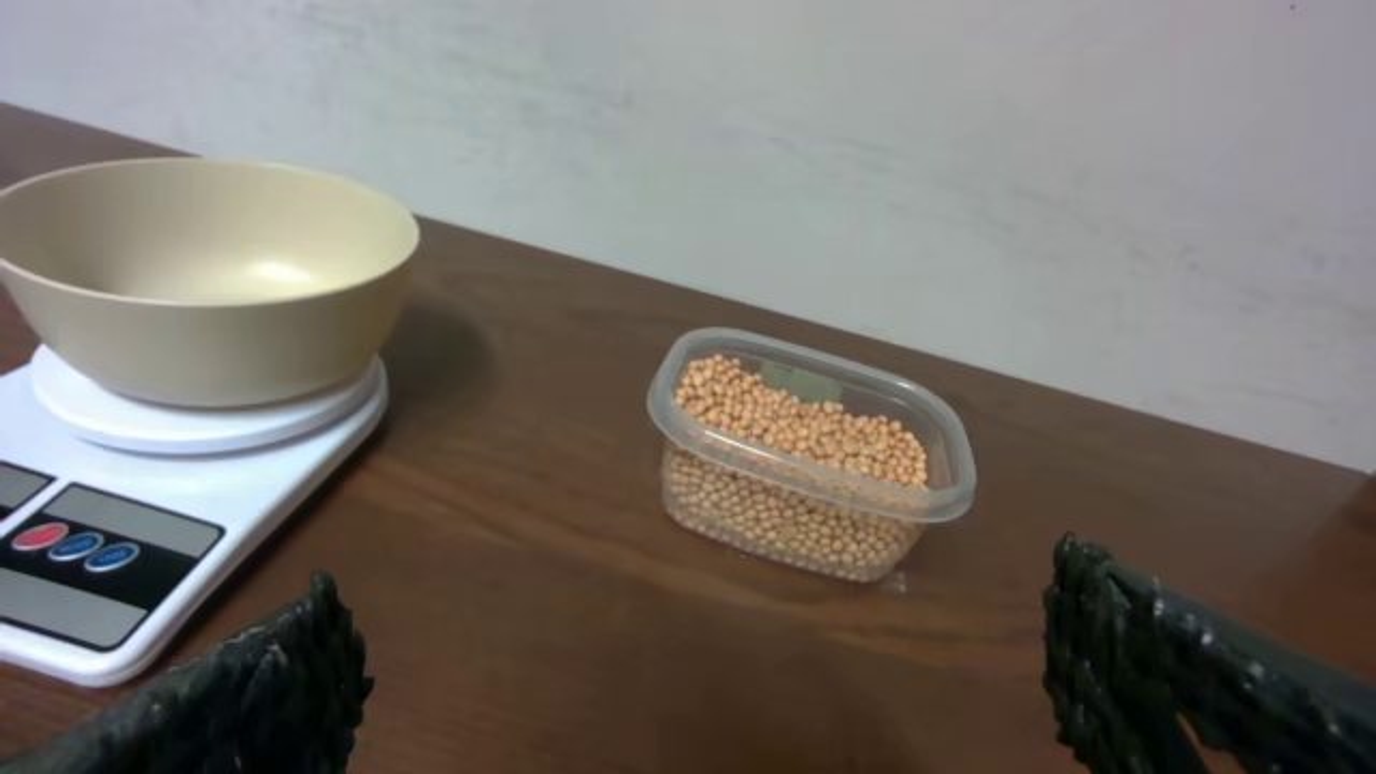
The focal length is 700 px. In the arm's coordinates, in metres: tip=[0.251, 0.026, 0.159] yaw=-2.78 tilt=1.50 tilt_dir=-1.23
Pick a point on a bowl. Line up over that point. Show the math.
Bowl: at (203, 276)
Where the gripper would land: below the picture
Gap right in the picture ≈ -0.240 m
Gap up in the picture ≈ 0.285 m
Picture right, in the arm's axes = (cos(yaw), sin(yaw)) = (cos(-2.78), sin(-2.78)) = (-0.935, -0.354)
Picture up, in the arm's axes = (-sin(yaw), cos(yaw)) = (0.354, -0.935)
Move = gap right × picture right + gap up × picture up = -0.240 × (-0.935, -0.354) + 0.285 × (0.354, -0.935) = (0.325, -0.182) m
Goal = tip + move = (0.251, 0.026) + (0.325, -0.182) = (0.576, -0.156) m
Length of the move = √(0.325² + (-0.182)²) = 0.372 m
Lined up already (within 0.02 m)? 0.372 ≥ 0.02, so no
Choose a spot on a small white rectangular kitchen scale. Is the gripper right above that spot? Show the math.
Small white rectangular kitchen scale: at (151, 491)
Where the gripper would land: below the picture
Gap right in the picture ≈ -0.187 m
Gap up in the picture ≈ 0.155 m
Picture right, in the arm's axes = (cos(yaw), sin(yaw)) = (cos(-2.78), sin(-2.78)) = (-0.935, -0.354)
Picture up, in the arm's axes = (-sin(yaw), cos(yaw)) = (0.354, -0.935)
Move = gap right × picture right + gap up × picture up = -0.187 × (-0.935, -0.354) + 0.155 × (0.354, -0.935) = (0.230, -0.079) m
Goal = tip + move = (0.251, 0.026) + (0.230, -0.079) = (0.481, -0.053) m
Length of the move = √(0.230² + (-0.079)²) = 0.243 m
Lined up (within 0.02 m)? 0.243 ≥ 0.02, so no
